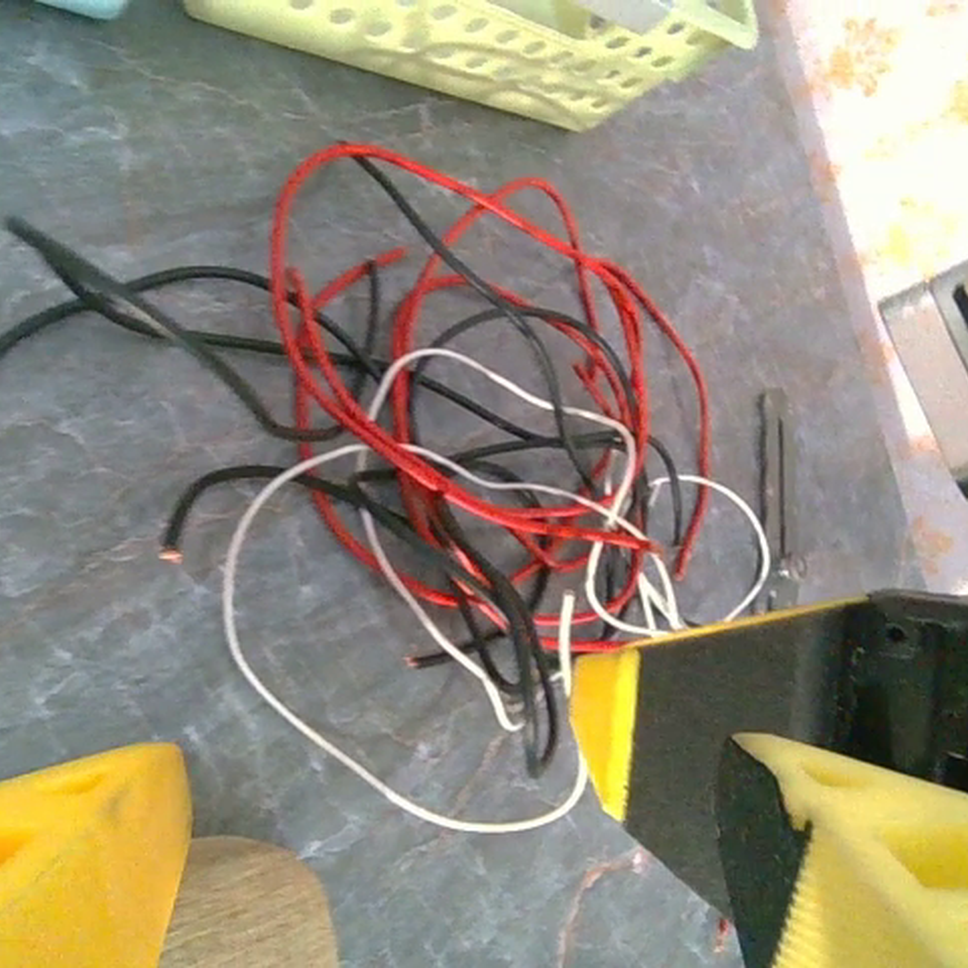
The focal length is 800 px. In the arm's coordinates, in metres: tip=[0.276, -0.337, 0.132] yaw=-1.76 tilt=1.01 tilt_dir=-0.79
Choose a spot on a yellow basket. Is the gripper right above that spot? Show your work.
Yellow basket: pixel (559, 65)
Spot straight below the gripper: (106, 765)
Offset right in the picture ≈ 0.118 m
Offset up in the picture ≈ 0.244 m
Picture right, in the arm's axes = (cos(yaw), sin(yaw)) = (cos(-1.76), sin(-1.76)) = (-0.188, -0.982)
Picture up, in the arm's axes = (-sin(yaw), cos(yaw)) = (0.982, -0.188)
Move = offset right * picture right + offset up * picture up = 0.118 * (-0.188, -0.982) + 0.244 * (0.982, -0.188) = (0.217, -0.162) m
Goal = tip + move = (0.276, -0.337) + (0.217, -0.162) = (0.493, -0.499) m
Distance to move = sqrt(0.217^2 + (-0.162)^2) = 0.271 m
Lined up (within 0.02 m)? 0.271 >= 0.02, so no
